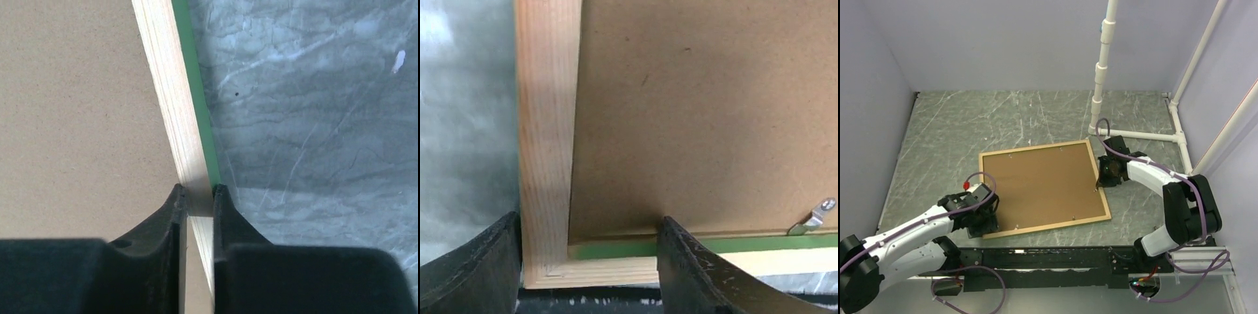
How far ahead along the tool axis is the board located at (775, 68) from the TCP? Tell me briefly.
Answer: Close to 30 mm.
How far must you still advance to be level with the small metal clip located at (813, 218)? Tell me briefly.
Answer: 16 mm or so.
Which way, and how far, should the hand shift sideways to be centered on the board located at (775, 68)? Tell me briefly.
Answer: 60 mm to the right or so.
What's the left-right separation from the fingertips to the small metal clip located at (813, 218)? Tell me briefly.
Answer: Best guess: 95 mm to the right.
